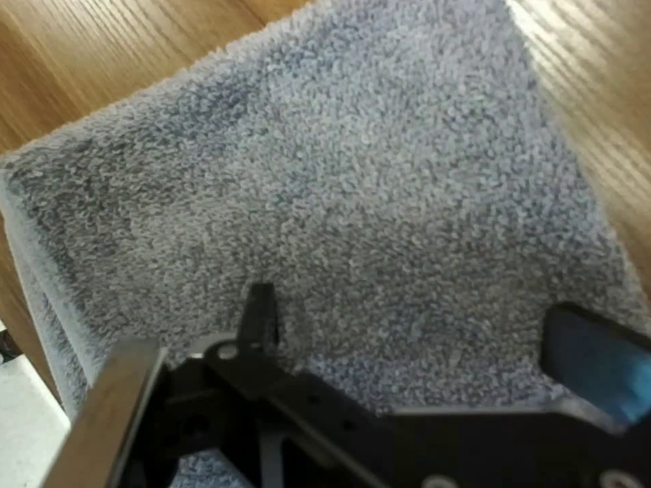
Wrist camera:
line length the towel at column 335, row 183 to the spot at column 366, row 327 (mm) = 50
